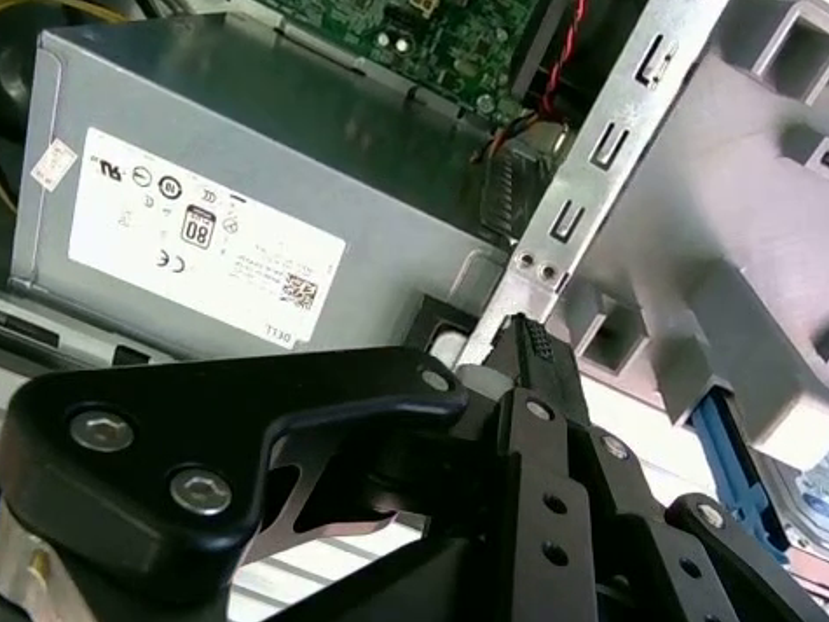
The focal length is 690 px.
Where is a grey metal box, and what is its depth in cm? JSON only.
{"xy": [346, 166], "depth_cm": 20.1}
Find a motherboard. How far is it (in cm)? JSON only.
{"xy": [454, 44], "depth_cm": 30.1}
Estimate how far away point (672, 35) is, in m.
0.160
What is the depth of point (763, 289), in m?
0.366
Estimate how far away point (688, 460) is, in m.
0.435
